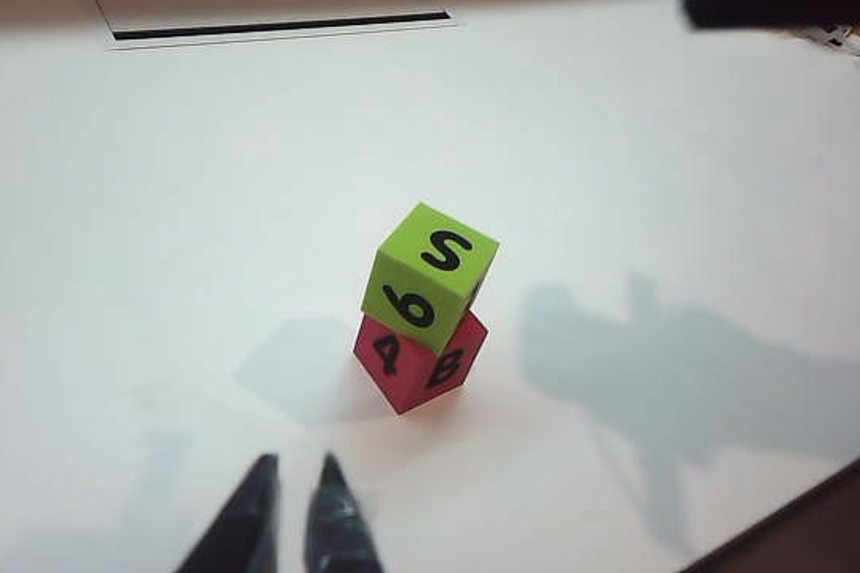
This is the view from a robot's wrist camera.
Looking down the gripper's axis, the fingertips are behind the green block at (430, 266) by 23.6 cm.
The remaining forward travel before the fingers are even with the red block at (410, 375) is 23.0 cm.
From the hand's current position, the red block at (410, 375) is to the right.
